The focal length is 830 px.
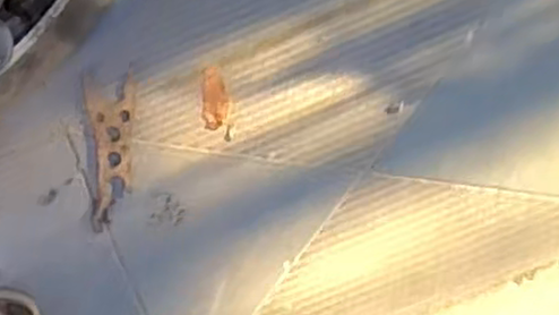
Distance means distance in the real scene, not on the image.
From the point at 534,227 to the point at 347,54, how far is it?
0.798 ft

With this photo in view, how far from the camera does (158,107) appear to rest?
775 millimetres

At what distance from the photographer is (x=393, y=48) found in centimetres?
78.6

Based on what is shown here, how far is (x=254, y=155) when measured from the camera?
788mm

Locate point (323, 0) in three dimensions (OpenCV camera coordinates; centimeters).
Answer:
(4.0, -14.6, 77.7)

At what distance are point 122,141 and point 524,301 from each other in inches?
16.38

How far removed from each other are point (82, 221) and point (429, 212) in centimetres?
33.2

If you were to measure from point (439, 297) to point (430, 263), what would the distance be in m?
0.035

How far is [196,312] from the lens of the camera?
802 mm

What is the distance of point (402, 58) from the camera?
31.02 inches

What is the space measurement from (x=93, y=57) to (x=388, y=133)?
0.944ft

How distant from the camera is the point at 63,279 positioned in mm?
785

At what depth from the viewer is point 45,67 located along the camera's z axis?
72.1cm

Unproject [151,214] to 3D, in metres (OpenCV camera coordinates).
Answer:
(-0.123, 0.055, 0.784)

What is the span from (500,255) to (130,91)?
1.267 ft

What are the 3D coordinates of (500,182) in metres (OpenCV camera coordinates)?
(0.208, 0.024, 0.816)

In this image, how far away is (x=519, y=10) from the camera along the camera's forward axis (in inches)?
30.97

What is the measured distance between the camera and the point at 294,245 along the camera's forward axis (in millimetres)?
802
